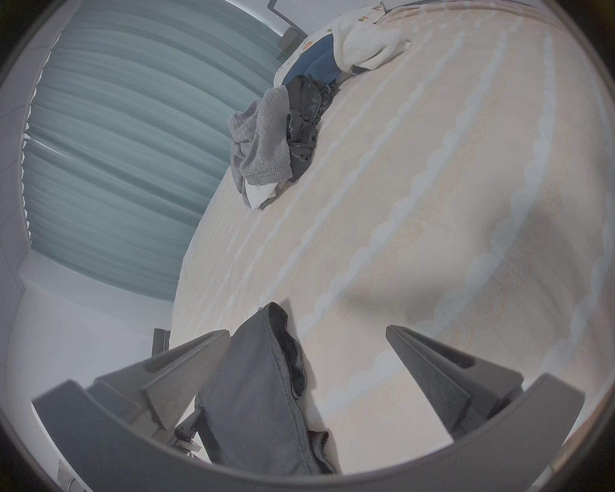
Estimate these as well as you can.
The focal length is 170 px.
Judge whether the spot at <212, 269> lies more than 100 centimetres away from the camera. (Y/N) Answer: N
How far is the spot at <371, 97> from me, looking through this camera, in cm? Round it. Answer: 20
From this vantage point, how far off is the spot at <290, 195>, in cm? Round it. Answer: 27
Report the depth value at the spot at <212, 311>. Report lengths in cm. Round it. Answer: 37
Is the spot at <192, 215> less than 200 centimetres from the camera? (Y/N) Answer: Y
